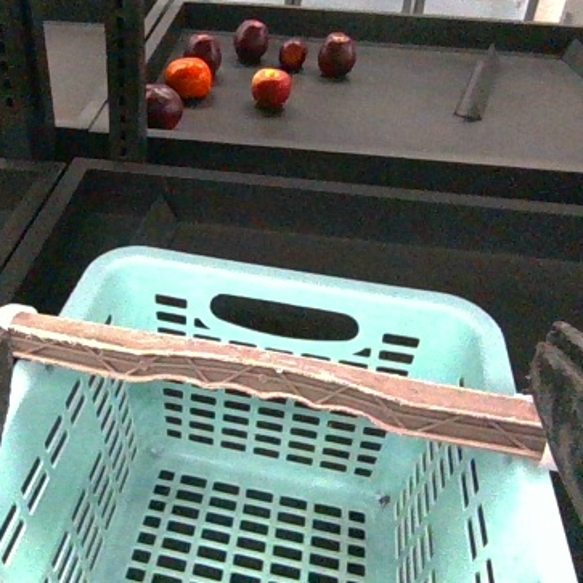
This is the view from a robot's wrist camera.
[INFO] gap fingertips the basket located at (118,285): 36.2 cm.
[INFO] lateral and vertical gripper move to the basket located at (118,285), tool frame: Left by 7.4 cm, down by 20.7 cm.
